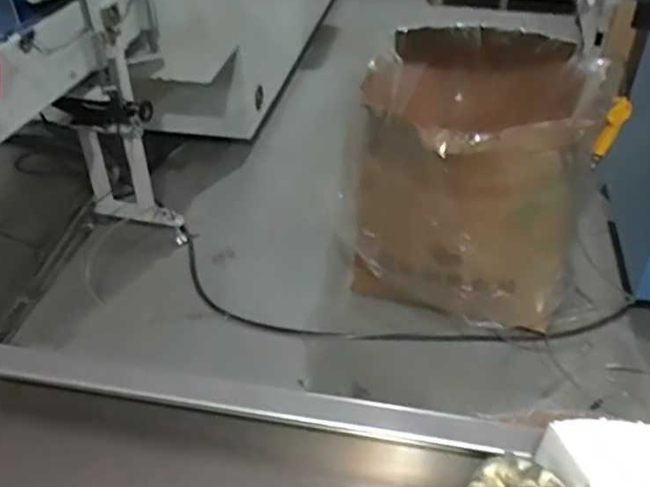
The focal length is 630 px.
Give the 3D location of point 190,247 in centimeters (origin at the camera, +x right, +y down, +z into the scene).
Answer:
(-48.2, 1.6, 226.8)

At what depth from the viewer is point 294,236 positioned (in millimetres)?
2317

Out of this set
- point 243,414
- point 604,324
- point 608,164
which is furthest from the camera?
point 608,164

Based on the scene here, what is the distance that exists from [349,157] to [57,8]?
832 mm

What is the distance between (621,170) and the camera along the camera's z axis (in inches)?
83.14

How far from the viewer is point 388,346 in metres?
1.792

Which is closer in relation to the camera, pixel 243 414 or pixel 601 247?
pixel 243 414

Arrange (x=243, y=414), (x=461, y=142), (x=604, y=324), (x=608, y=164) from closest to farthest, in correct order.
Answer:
(x=243, y=414) → (x=461, y=142) → (x=604, y=324) → (x=608, y=164)

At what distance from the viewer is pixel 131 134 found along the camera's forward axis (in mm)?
2023

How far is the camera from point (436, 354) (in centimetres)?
174.9

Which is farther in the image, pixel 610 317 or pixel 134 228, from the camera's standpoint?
pixel 134 228

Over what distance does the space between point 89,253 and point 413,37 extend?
1291 mm

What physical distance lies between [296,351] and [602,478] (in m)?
1.460

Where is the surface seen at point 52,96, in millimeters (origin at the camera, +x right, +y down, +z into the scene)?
(-680, -367, 1586)

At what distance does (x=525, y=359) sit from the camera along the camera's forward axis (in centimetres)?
164.3

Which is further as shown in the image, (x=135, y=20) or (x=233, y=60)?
(x=233, y=60)

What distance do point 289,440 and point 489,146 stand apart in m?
0.982

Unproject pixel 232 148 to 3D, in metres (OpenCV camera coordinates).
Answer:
(-0.421, -0.429, 2.870)

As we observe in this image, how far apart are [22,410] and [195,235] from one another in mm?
1688

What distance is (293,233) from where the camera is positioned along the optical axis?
7.602ft

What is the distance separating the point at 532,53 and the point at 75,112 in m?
1.384

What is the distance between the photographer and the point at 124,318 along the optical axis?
76.53 inches

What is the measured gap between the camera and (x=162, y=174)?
2777 mm
